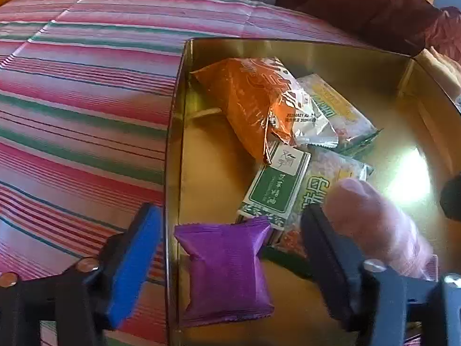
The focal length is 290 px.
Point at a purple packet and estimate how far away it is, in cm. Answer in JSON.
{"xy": [225, 273], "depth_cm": 14.9}
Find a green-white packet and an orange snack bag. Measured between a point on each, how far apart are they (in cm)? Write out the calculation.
Green-white packet: pixel (277, 183), depth ≈ 19.2 cm
Orange snack bag: pixel (251, 98), depth ≈ 21.9 cm
Offset across the image ≈ 6.2 cm
Depth offset = 21.9 − 19.2 = 2.7 cm
Distance = √(offset across the image² + depth offset²) = √(6.2² + 2.7²) = 6.8 cm
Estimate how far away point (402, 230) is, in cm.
14.3
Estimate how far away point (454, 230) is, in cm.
20.0
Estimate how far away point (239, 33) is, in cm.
39.3
